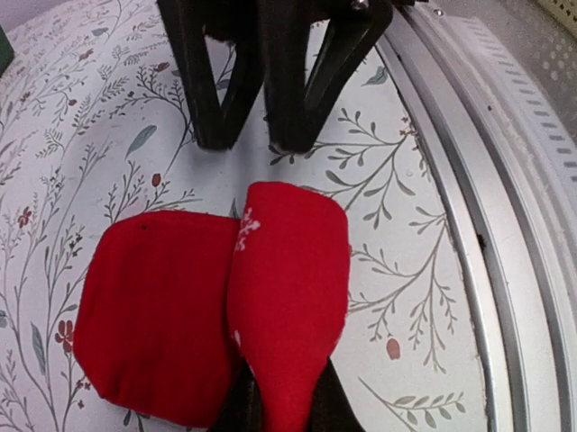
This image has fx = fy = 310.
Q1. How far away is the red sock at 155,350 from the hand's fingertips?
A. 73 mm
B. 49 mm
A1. B

